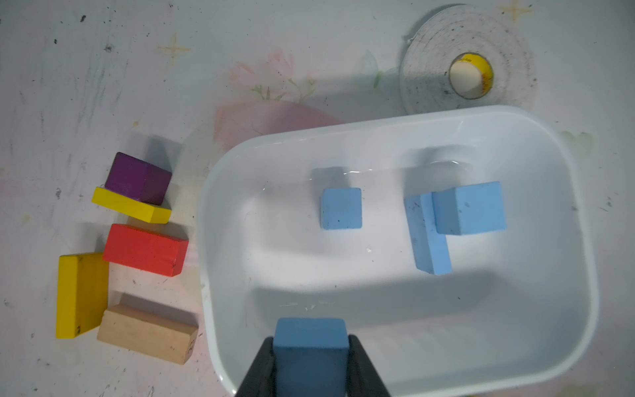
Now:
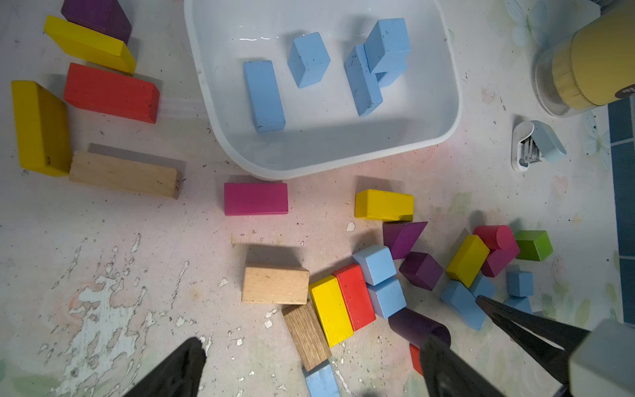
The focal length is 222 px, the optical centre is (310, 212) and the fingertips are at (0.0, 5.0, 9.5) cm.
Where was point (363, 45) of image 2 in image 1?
[432, 196]
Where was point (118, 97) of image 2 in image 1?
[146, 257]
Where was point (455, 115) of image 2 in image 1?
[582, 333]
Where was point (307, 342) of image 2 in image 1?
out of view
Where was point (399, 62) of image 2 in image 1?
[487, 230]
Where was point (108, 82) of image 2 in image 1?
[140, 242]
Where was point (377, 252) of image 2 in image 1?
out of view
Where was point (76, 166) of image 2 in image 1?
[104, 326]
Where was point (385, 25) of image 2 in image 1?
[465, 195]
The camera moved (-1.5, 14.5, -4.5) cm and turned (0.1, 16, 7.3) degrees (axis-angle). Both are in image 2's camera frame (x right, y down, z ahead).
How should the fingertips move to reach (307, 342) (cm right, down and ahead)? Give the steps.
Match in image 1: out of view, so can't triangulate
Depth by eye ≈ 21.8 cm
Right of the camera ≈ -0.3 cm
Down from the camera ≈ 11.9 cm
From the fingertips = (right, down, depth) - fingertips = (-0.3, 11.9, 21.8) - (0.0, 5.0, 9.5) = (-0.3, 6.9, 12.3) cm
Would the fingertips close on that exact spot? no
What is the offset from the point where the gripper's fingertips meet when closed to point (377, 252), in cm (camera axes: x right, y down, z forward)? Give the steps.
Match in image 1: out of view, so can't triangulate
Depth by eye ≈ 23.0 cm
Right of the camera ≈ 7.0 cm
Down from the camera ≈ 3.9 cm
From the fingertips = (right, down, depth) - fingertips = (7.0, 3.9, 23.0) - (0.0, 5.0, 9.5) = (7.0, -1.1, 13.5) cm
Would the fingertips close on that exact spot? no
